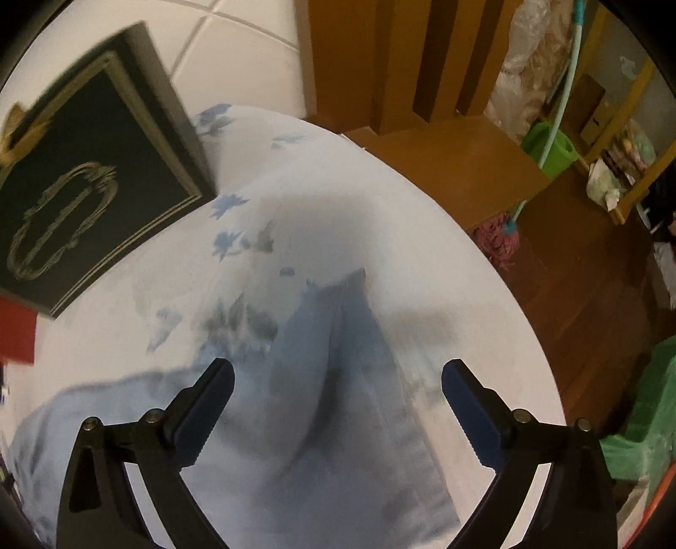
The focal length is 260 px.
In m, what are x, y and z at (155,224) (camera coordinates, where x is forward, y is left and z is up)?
(0.218, 0.184, 0.062)

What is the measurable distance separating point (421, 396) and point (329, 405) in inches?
2.66

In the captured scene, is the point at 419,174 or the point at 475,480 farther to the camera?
the point at 419,174

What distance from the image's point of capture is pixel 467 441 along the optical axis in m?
0.155

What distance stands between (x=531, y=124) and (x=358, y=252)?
94.4 centimetres

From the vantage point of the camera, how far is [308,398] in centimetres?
17.4

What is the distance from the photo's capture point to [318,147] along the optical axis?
0.819 feet

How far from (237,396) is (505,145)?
30.93 inches

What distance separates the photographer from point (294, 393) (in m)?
0.176

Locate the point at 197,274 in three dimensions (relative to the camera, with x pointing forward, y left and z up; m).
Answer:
(0.211, 0.122, 0.009)

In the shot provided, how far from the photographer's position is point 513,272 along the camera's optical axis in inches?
37.20

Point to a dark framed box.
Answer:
(84, 177)

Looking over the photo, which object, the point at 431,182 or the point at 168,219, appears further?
the point at 431,182

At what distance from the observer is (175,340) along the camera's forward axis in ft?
0.631

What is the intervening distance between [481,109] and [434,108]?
19.0cm

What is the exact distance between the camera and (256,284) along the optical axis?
20.4 cm

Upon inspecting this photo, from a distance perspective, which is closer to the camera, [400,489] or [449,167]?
[400,489]

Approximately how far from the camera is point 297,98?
0.474m
